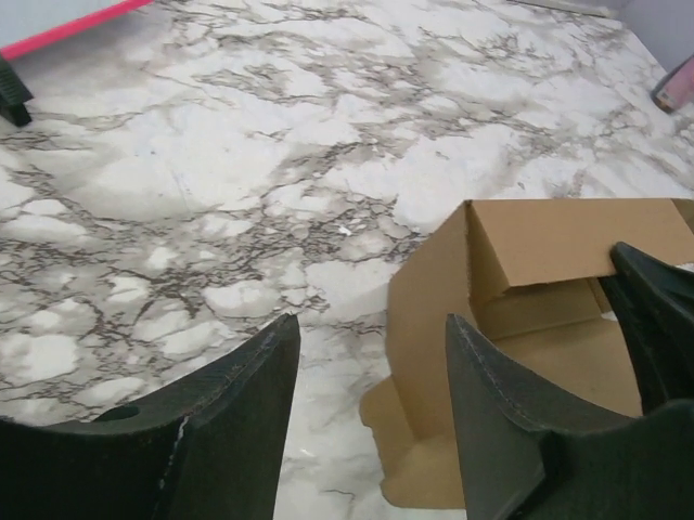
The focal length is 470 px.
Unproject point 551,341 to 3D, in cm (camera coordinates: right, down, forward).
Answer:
(14.6, 5.8, 32.0)

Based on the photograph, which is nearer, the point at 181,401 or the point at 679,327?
the point at 181,401

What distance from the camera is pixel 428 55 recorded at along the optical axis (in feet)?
1.503

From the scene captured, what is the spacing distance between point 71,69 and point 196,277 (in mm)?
161

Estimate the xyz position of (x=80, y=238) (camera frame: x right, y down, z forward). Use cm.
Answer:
(-13.5, -1.1, 25.4)

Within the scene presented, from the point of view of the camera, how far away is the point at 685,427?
3.2 centimetres

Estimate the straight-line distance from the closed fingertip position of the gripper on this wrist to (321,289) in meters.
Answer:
0.137

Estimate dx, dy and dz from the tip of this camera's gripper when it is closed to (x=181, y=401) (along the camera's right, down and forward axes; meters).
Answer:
(-0.036, 0.004, -0.065)

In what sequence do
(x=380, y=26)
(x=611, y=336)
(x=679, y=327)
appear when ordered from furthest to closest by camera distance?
(x=380, y=26) > (x=611, y=336) > (x=679, y=327)

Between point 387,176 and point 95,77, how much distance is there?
19.9cm

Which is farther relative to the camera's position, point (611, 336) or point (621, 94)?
point (621, 94)

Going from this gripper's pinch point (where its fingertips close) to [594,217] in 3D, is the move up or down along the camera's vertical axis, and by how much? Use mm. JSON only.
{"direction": "up", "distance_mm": 45}

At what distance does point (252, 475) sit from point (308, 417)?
14.6 centimetres

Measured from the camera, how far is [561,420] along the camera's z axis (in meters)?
0.065

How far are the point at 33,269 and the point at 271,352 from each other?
7.11 inches

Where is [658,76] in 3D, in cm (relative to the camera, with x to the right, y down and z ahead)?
(46.4, -27.4, 65.3)

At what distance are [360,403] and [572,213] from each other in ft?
0.508

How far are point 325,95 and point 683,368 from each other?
11.96 inches

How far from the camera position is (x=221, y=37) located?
0.369m

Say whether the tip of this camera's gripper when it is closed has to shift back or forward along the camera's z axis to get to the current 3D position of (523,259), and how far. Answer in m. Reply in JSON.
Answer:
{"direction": "forward", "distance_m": 0.068}

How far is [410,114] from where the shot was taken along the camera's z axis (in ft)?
1.312

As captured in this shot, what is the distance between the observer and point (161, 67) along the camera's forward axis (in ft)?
1.091

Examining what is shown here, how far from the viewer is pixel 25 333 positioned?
224mm

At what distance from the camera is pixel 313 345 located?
0.264 meters

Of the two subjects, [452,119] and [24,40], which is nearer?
[24,40]

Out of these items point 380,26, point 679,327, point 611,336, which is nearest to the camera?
point 679,327

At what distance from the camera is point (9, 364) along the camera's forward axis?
0.707ft
